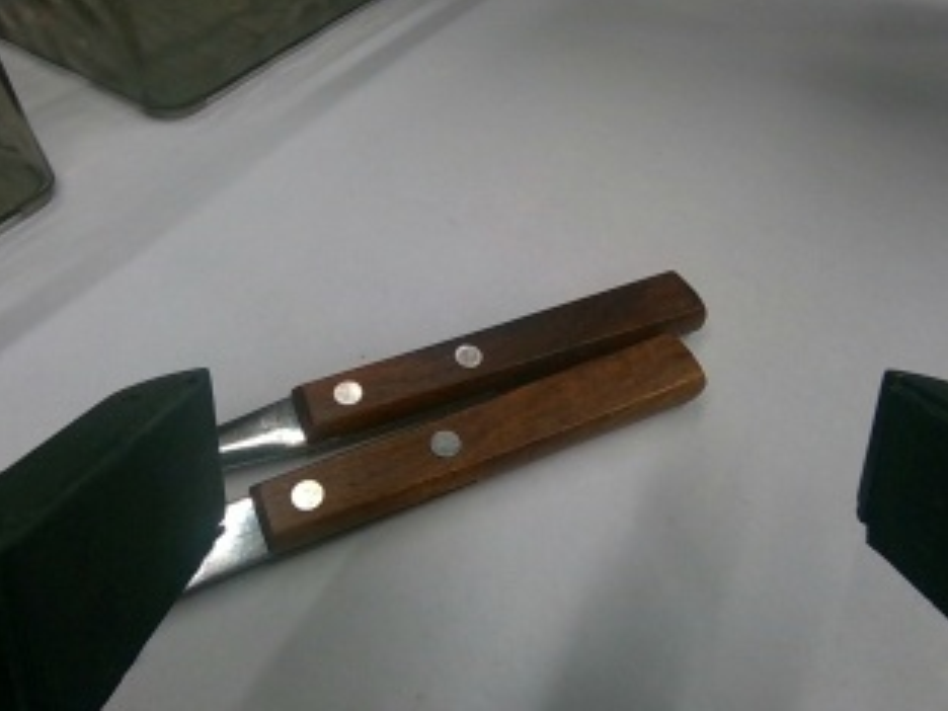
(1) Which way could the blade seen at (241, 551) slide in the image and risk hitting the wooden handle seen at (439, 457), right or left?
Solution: right
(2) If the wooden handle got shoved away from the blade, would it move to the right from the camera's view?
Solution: yes
